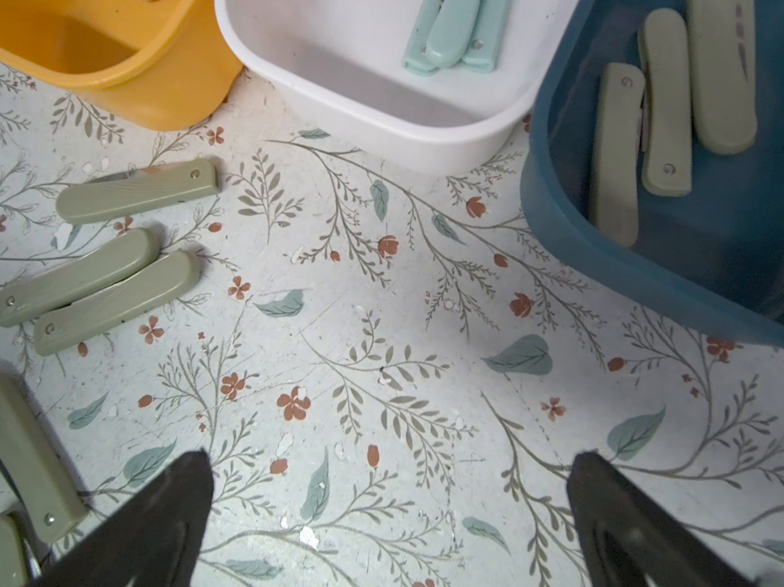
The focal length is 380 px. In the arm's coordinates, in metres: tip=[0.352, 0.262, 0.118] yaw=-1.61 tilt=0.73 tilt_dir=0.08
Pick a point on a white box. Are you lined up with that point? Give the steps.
White box: pixel (382, 124)
Where the gripper would land if lowered vertically: (413, 421)
Error right in the image ≈ -0.009 m
Error up in the image ≈ 0.118 m
Image right, in the arm's axes = (cos(yaw), sin(yaw)) = (cos(-1.61), sin(-1.61)) = (-0.039, -0.999)
Image up, in the arm's axes = (-sin(yaw), cos(yaw)) = (0.999, -0.039)
Move = error right · image right + error up · image up = -0.009 · (-0.039, -0.999) + 0.118 · (0.999, -0.039) = (0.118, 0.004) m
Goal = tip + move = (0.352, 0.262) + (0.118, 0.004) = (0.470, 0.266) m
Distance to move = √(0.118² + 0.004²) = 0.118 m
Lined up (within 0.02 m)? 0.118 ≥ 0.02, so no
